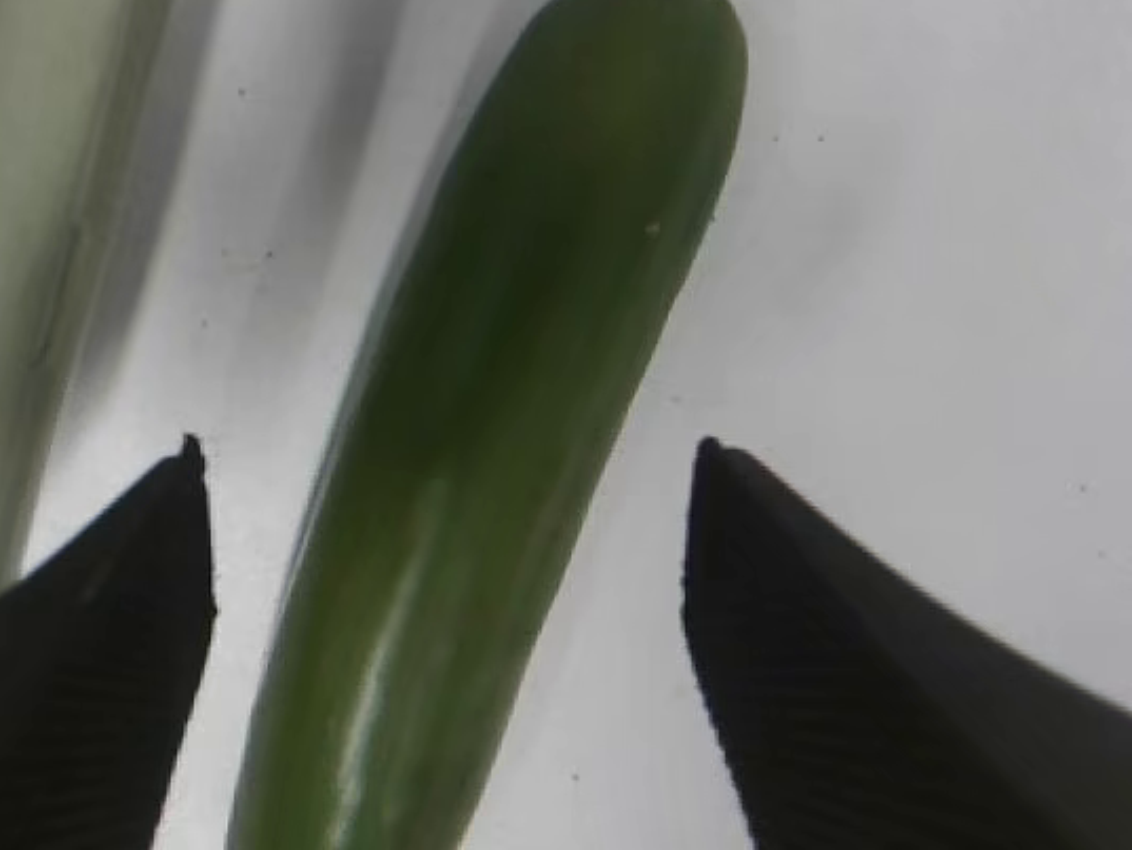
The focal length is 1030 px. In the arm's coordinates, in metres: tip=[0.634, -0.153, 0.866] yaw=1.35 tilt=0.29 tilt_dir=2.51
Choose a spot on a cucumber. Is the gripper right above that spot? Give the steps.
Cucumber: pixel (521, 387)
Going straight down, the gripper lands at: (428, 457)
Error right in the picture ≈ 0.013 m
Error up in the picture ≈ 0.010 m
Picture right, in the arm's axes = (cos(yaw), sin(yaw)) = (cos(1.35), sin(1.35)) = (0.219, 0.976)
Picture up, in the arm's axes = (-sin(yaw), cos(yaw)) = (-0.976, 0.219)
Move = error right × picture right + error up × picture up = 0.013 × (0.219, 0.976) + 0.010 × (-0.976, 0.219) = (-0.007, 0.015) m
Target = tip + move = (0.634, -0.153) + (-0.007, 0.015) = (0.627, -0.138) m
Distance to move = √((-0.007)² + 0.015²) = 0.017 m
Lined up (within 0.02 m)? 0.017 < 0.02, so yes
